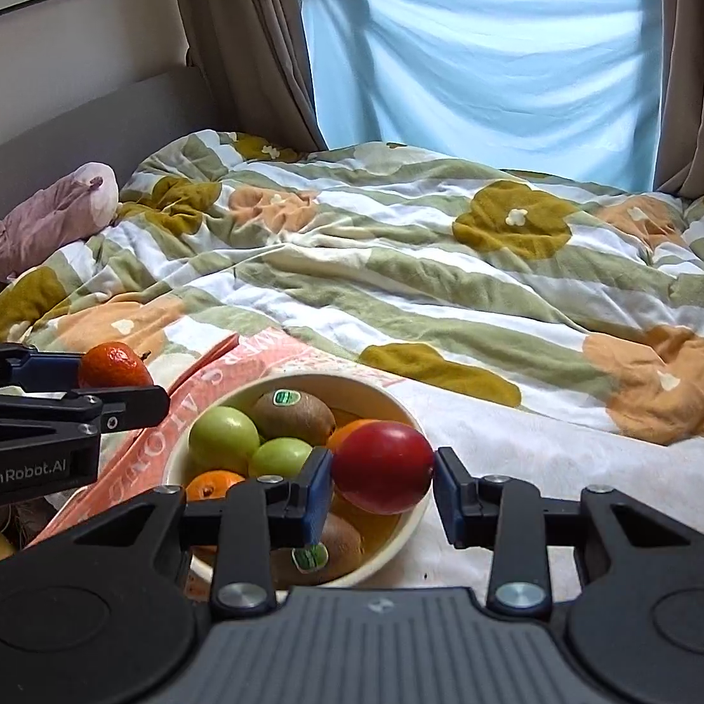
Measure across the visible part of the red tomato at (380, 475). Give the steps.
Physical size ≈ 2.8 cm
Opposite edges: (375, 513), (389, 421)
Size in pixels = sqrt((389 - 375)^2 + (513 - 421)^2) = 93 px
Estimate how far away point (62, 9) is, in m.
0.902
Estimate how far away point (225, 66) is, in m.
1.376
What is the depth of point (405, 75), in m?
1.373
